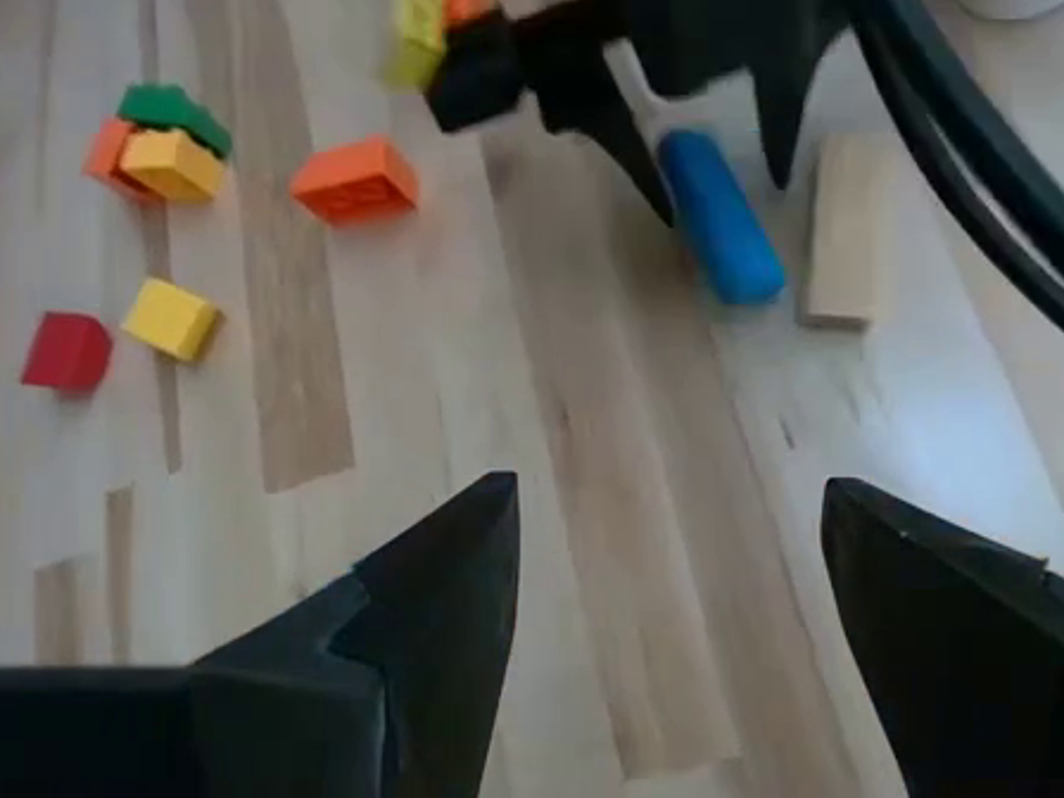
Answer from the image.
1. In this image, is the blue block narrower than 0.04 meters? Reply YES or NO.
YES.
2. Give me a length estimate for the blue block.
About 0.081 meters.
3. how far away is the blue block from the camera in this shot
Estimated at 0.302 meters.
